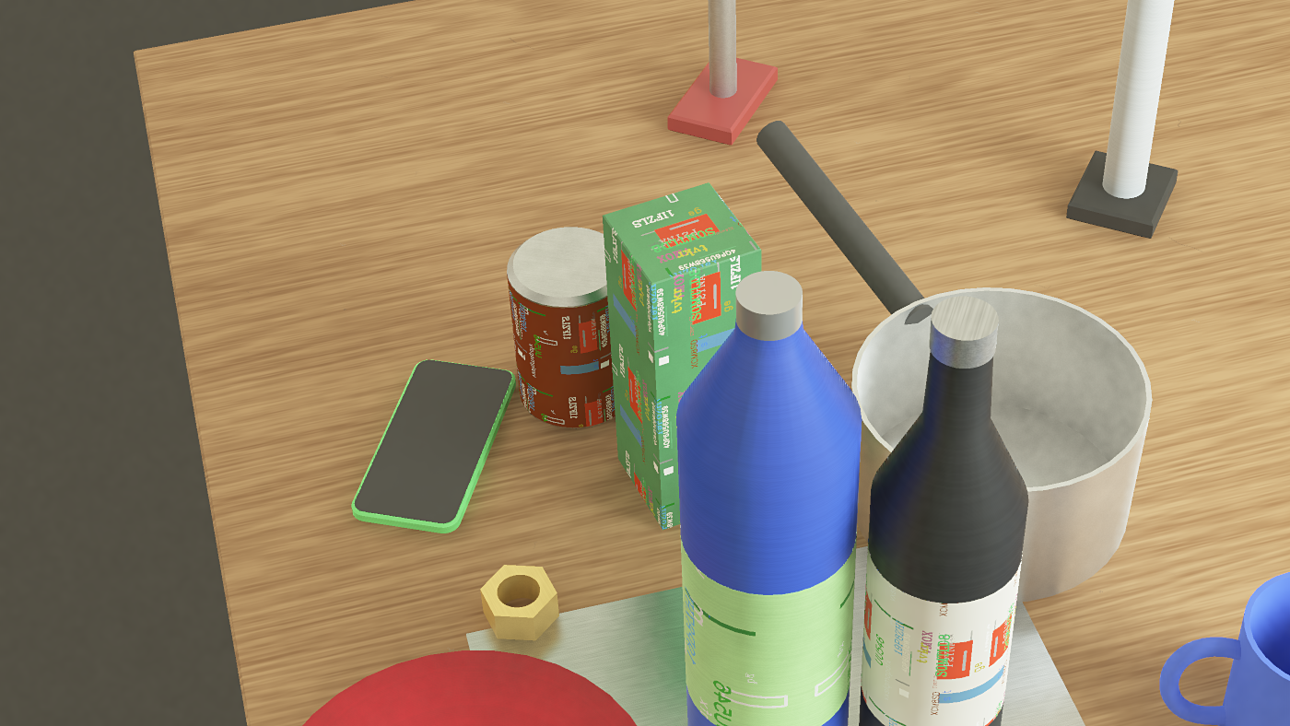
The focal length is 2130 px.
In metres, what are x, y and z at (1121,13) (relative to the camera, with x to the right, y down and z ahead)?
(0.371, -0.272, 1.657)

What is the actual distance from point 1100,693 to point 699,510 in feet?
0.98

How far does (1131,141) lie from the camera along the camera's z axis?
143.3cm

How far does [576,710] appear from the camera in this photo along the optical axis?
1158 mm

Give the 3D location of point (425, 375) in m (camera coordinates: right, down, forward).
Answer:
(-0.141, 0.008, 1.371)

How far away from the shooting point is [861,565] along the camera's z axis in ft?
4.10

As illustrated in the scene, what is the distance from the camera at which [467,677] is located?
1.18 m

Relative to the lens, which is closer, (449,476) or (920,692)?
(920,692)

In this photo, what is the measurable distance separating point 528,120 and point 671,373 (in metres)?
0.45

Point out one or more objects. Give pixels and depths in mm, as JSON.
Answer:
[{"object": "mug", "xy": [1251, 671], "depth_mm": 1079}, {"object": "bottle", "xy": [768, 521], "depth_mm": 995}]

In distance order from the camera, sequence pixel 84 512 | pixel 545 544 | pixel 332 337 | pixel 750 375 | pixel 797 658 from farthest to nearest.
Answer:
1. pixel 84 512
2. pixel 332 337
3. pixel 545 544
4. pixel 797 658
5. pixel 750 375

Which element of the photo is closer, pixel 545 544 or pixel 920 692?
pixel 920 692

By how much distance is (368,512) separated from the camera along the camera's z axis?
4.213 feet

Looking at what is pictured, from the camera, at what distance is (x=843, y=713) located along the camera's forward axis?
44.65 inches

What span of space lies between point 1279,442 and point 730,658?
17.03 inches

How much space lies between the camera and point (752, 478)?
979 mm

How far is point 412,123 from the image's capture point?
158.5cm

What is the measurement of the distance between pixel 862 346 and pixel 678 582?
17.5 centimetres
